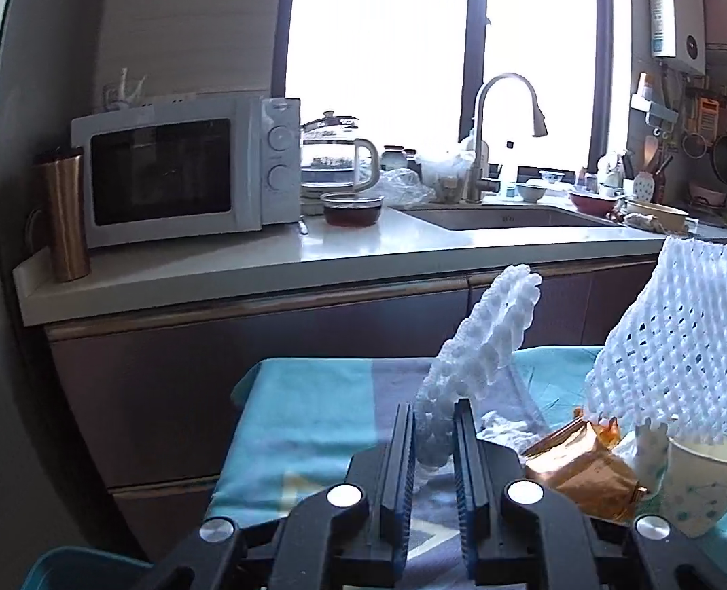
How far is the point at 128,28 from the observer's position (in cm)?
80.9

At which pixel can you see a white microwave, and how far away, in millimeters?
(183,169), 676 millimeters

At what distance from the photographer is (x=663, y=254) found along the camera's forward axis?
0.173m

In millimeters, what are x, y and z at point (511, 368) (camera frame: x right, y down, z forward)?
(174, 87, 468)

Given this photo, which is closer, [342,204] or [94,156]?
[94,156]

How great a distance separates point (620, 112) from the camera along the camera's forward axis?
4.830 feet

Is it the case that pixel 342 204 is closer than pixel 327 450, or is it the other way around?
pixel 327 450

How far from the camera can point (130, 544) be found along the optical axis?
25.74 inches

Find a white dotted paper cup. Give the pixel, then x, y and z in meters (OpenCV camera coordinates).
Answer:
(703, 481), at (0.234, 0.134, 0.200)

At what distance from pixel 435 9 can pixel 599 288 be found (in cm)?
107.0

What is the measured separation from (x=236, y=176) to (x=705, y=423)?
715mm

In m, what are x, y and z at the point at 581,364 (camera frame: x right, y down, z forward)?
(0.270, 0.087, 0.466)

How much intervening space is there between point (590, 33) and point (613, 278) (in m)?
1.316

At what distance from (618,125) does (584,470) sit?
5.938 ft

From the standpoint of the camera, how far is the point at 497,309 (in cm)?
13.7

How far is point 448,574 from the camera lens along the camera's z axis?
0.741 ft

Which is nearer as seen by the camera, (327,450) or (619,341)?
(619,341)

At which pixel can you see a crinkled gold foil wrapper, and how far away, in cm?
[584,471], 24.6 cm

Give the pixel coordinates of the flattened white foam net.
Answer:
(482,342)

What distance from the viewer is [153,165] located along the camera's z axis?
0.660m

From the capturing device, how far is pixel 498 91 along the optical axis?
120.9 centimetres
